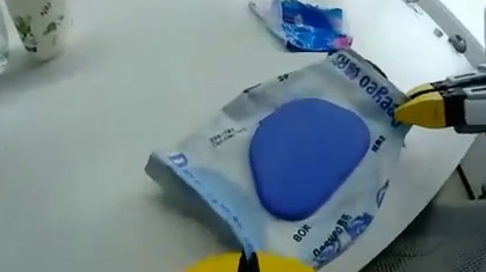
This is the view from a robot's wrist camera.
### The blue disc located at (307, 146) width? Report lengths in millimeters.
About 70 millimeters, judging by the image.

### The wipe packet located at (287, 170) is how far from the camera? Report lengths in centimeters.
About 15.3 centimeters from the camera.

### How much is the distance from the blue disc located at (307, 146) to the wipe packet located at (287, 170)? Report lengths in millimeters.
25 millimeters or so.

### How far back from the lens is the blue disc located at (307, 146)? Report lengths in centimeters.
Depth: 16.5 centimeters.

